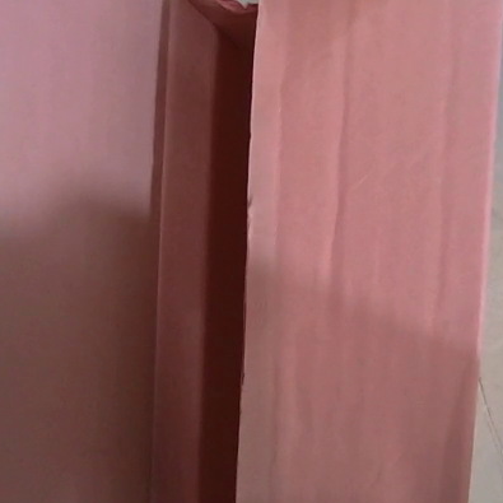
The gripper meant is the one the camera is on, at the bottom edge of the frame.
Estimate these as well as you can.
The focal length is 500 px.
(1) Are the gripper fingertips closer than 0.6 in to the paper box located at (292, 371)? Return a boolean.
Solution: false
